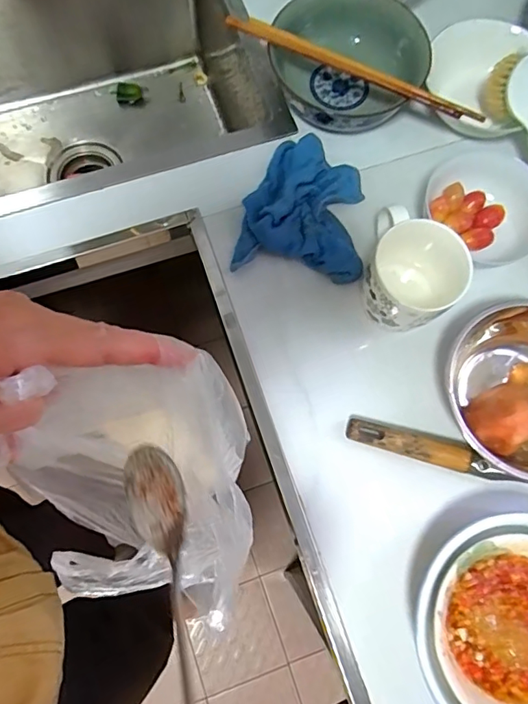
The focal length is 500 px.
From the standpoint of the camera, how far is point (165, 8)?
0.686m

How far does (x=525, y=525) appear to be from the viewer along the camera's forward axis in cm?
40.4

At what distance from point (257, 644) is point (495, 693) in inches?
36.30

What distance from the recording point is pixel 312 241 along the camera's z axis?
0.489 meters

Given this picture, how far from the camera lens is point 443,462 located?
0.436 m

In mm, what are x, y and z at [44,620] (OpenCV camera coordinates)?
(-168, 205, 375)

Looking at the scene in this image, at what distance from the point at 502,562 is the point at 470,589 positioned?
3.4 cm

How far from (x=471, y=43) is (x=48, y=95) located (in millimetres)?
574

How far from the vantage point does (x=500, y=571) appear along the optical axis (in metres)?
0.399

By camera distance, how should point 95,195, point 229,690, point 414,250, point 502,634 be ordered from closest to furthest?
point 502,634 → point 414,250 → point 95,195 → point 229,690

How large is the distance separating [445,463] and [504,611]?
0.386 feet

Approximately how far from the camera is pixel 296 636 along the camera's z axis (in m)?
1.172

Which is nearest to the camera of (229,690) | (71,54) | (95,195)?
(95,195)

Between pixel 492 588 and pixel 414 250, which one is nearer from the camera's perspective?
pixel 492 588

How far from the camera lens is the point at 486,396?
43.8cm

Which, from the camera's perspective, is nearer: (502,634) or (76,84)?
(502,634)

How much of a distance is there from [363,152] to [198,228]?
7.75 inches

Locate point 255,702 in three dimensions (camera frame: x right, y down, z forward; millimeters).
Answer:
(-19, 807, 1144)

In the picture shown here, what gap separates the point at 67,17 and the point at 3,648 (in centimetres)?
72.2

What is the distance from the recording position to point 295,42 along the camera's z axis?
1.627ft

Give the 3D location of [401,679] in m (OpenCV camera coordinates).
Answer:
(0.112, 0.268, 0.409)

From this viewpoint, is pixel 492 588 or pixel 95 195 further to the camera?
pixel 95 195

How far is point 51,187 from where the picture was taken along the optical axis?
1.652 feet
